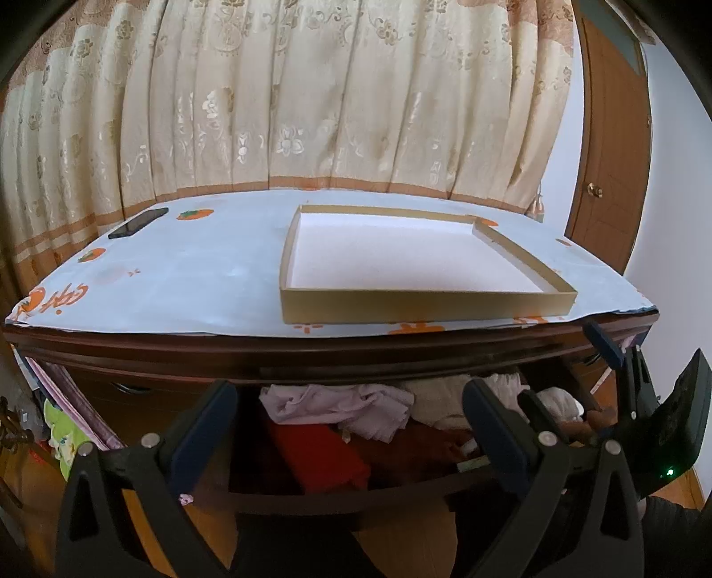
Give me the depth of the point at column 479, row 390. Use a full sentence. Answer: The depth of the point at column 479, row 390 is 9.4 cm.
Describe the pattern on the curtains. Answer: The cream curtains have a floral pattern with swirling designs.
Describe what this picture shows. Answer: An open, empty black gripper faces an open drawer of folded fabrics beneath a table with a light cover, on which sit a shallow open box and a dark, flat phone-like object, with curtains and a wooden door behind.
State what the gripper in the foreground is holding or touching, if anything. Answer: Nothing; its jaws are open and empty.
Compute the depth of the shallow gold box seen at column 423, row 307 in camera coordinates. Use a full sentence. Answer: The scene depth at the shallow gold box seen at column 423, row 307 is 20.2 cm.
